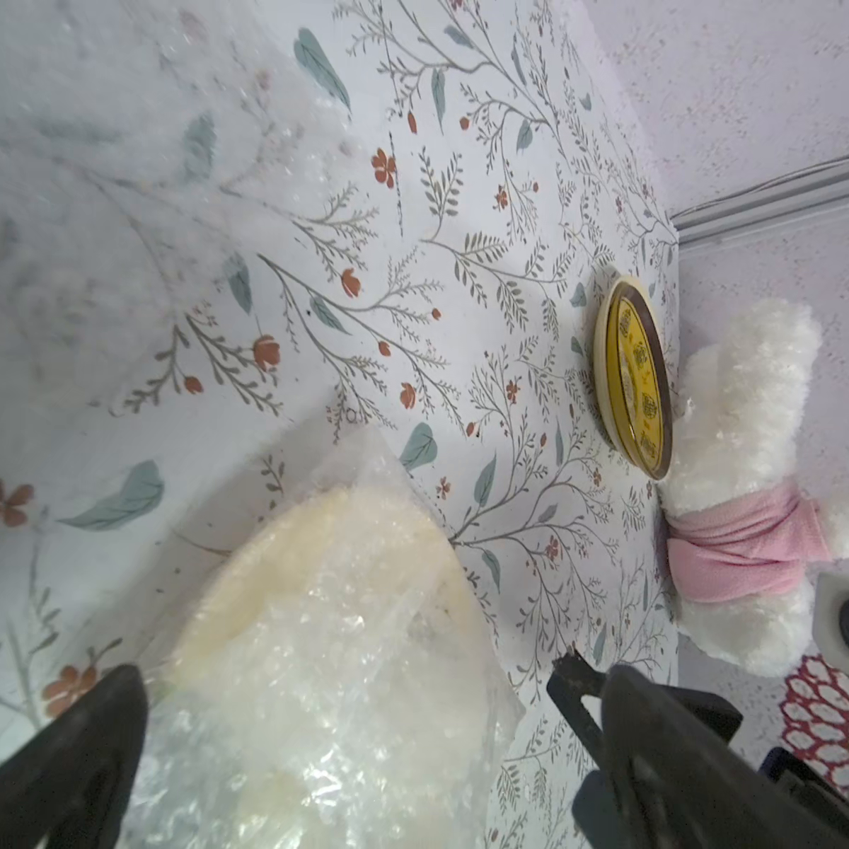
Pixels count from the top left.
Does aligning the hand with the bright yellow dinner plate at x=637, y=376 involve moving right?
yes

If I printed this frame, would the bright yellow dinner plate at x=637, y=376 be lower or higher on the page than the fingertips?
higher

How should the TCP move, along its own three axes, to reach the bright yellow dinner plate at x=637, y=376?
right 22.5 centimetres, down 6.7 centimetres, forward 32.4 centimetres

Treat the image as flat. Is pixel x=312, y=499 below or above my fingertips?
above

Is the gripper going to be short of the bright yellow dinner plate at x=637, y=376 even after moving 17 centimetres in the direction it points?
yes

